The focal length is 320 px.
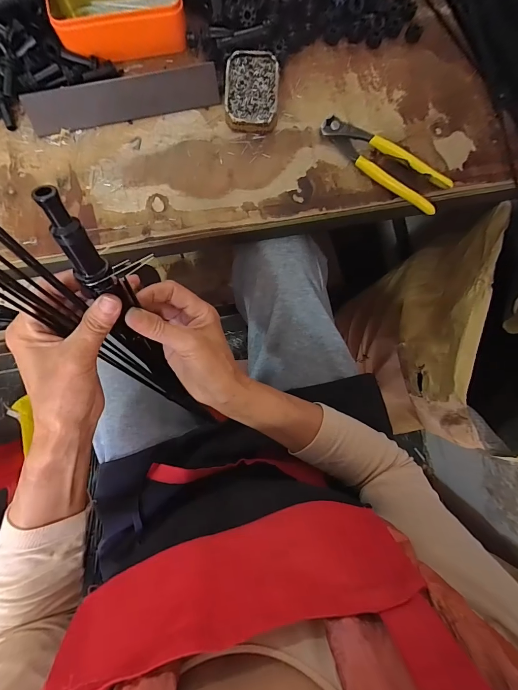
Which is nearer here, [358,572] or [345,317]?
[358,572]

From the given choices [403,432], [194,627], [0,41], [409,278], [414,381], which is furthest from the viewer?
[403,432]

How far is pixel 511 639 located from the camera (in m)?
0.177

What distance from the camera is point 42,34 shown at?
360 millimetres

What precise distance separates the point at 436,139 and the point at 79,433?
499 mm

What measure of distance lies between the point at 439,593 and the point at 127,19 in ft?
1.912

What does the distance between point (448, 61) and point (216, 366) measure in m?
0.472

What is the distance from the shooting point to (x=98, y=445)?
45.3 centimetres

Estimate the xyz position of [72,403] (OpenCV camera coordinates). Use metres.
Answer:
(-0.142, 0.044, 0.244)

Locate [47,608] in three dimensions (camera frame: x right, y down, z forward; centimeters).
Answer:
(-19.8, 24.7, 30.1)

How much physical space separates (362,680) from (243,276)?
424 millimetres

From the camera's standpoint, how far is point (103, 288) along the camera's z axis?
0.237m

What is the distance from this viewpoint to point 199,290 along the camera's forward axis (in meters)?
1.102

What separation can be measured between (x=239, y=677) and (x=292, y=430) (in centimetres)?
19.1

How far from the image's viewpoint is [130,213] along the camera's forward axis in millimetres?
373

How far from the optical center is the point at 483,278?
43.1 centimetres

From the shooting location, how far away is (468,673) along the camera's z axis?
0.481 feet

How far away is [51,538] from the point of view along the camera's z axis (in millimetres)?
293

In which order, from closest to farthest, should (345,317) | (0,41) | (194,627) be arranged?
1. (194,627)
2. (0,41)
3. (345,317)

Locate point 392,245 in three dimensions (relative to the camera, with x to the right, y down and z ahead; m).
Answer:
(0.381, -0.284, 0.915)

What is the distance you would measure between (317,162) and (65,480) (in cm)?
42.5

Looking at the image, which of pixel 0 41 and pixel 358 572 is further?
pixel 0 41

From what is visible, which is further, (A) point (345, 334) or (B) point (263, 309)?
(A) point (345, 334)
